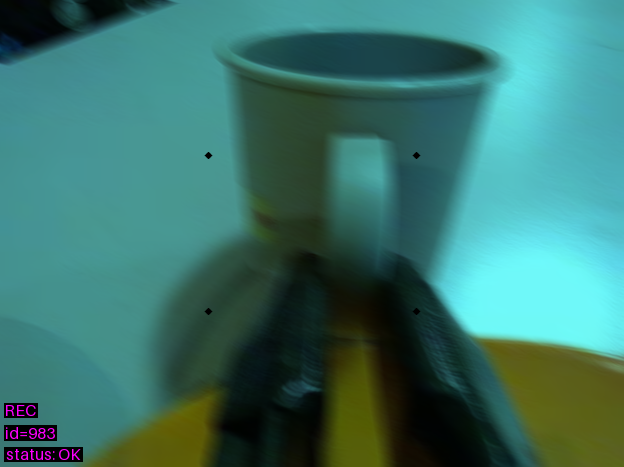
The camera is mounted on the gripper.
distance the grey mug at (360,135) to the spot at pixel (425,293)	4.4 centimeters.
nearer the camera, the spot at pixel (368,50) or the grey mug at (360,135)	The grey mug at (360,135).
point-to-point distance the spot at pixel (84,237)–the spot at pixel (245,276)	9.6 centimeters.
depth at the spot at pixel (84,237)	20.7 centimeters.
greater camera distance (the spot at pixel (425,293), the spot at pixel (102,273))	The spot at pixel (102,273).
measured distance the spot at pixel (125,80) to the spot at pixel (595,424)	37.4 centimeters.
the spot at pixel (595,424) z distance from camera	11.6 centimeters.
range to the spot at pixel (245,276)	17.8 centimeters.
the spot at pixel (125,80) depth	33.3 centimeters.
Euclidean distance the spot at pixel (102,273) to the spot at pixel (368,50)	15.5 centimeters.
